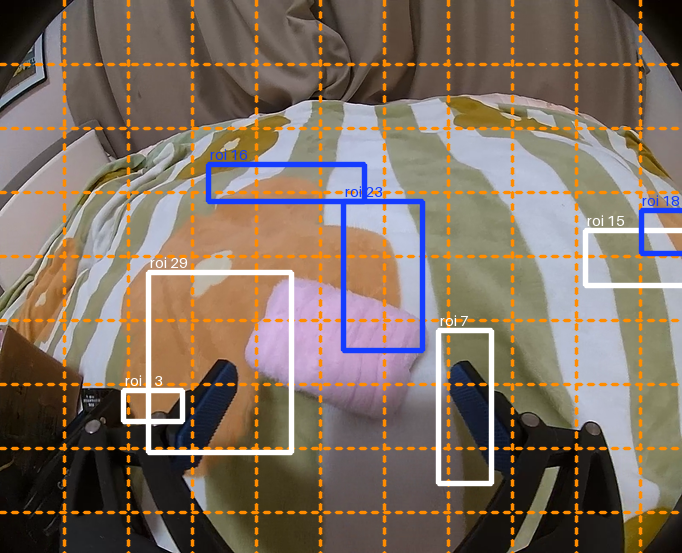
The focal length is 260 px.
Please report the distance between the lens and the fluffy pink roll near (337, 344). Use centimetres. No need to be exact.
11

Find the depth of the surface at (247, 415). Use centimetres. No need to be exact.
13

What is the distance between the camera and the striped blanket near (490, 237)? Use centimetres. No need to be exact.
14

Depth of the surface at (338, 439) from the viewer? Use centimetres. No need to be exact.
11

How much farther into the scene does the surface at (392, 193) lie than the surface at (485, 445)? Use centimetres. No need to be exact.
13

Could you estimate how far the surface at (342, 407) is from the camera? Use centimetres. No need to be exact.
10

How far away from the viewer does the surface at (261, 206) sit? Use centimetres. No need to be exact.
24

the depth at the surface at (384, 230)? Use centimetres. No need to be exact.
17

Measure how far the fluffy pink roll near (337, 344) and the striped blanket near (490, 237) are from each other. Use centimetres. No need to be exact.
12

